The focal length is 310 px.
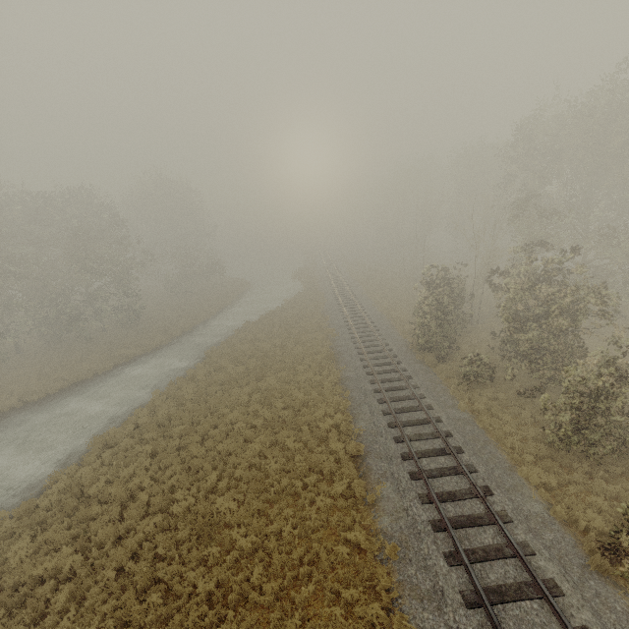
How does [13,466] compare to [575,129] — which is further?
[575,129]

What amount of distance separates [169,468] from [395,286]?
106ft

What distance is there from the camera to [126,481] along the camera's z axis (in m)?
13.7

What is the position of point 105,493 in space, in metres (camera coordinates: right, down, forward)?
(-8.54, 7.34, 12.87)

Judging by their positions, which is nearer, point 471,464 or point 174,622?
point 174,622

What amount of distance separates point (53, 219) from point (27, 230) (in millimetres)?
3480

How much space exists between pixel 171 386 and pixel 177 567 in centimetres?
1235

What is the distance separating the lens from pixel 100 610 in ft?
29.4

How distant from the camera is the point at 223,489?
1280 cm

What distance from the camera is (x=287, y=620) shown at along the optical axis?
838 cm

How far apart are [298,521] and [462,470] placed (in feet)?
20.6

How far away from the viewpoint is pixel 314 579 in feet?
30.5

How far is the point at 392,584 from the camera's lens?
8.79m

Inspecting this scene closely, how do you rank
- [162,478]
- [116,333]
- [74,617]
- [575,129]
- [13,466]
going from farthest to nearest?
[116,333] → [575,129] → [13,466] → [162,478] → [74,617]

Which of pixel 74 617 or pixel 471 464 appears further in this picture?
pixel 471 464

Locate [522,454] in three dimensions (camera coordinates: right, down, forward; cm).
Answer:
(856, 576, 1295)

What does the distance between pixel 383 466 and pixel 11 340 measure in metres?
33.0

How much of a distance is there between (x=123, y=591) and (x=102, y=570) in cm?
127

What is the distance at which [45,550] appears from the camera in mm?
10945

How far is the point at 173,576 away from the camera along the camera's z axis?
9781mm

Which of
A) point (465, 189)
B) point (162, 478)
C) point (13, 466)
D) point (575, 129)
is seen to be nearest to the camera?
point (162, 478)

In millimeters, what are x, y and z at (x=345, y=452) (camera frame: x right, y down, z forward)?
(1395, 6222, 14172)
